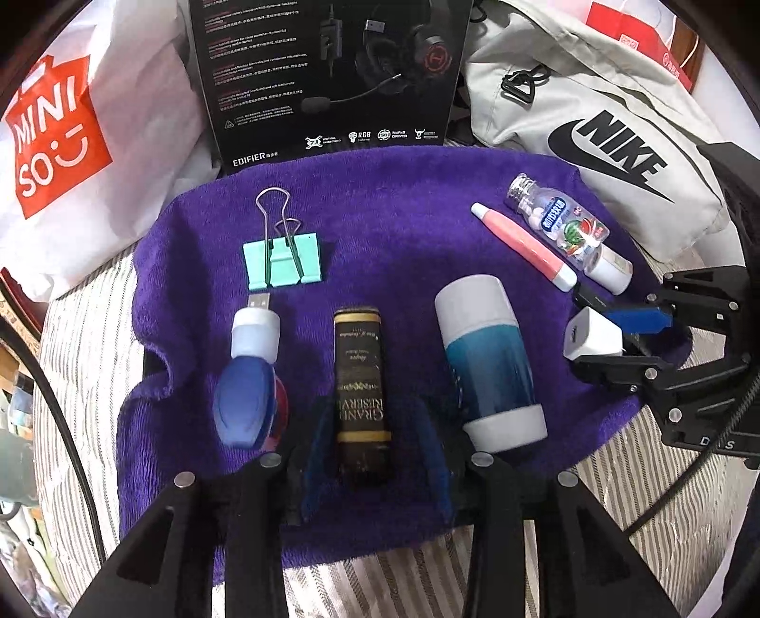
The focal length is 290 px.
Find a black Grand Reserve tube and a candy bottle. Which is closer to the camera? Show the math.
Black Grand Reserve tube: pixel (360, 380), depth: about 12.4 cm
Candy bottle: pixel (565, 228), depth: about 16.5 cm
Comparison: 12.4 < 16.5
Closer to the camera: black Grand Reserve tube
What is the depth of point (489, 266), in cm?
17.0
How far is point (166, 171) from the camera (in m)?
0.149
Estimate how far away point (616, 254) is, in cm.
15.3
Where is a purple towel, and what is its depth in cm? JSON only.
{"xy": [390, 223], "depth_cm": 18.1}
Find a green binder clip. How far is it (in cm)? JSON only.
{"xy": [282, 259], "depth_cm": 14.7}
